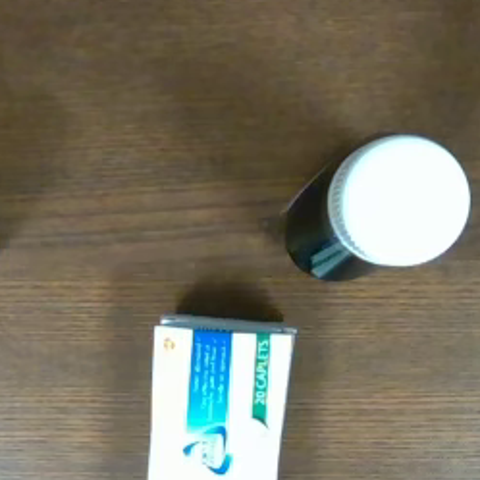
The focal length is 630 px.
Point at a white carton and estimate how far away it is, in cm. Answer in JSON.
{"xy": [218, 369], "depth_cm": 22.1}
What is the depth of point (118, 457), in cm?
25.5
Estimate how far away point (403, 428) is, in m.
0.250
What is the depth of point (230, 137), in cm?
25.4
